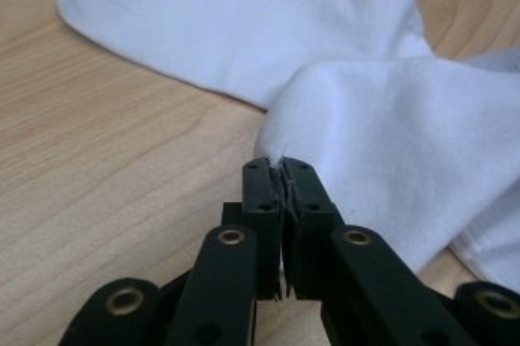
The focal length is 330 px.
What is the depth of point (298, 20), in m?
0.163
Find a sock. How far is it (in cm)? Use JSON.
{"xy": [228, 38], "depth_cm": 15.6}
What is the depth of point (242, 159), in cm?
13.0
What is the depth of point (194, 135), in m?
0.131
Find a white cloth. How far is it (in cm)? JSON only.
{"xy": [424, 132], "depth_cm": 9.9}
